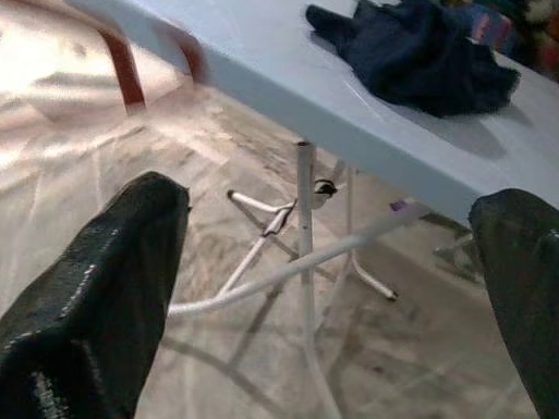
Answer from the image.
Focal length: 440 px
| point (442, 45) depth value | 41.7 cm |
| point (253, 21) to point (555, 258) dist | 48.1 cm |
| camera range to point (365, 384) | 104.9 cm |
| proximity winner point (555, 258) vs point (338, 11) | point (555, 258) |
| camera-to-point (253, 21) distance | 49.1 cm |
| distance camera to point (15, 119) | 129.9 cm |
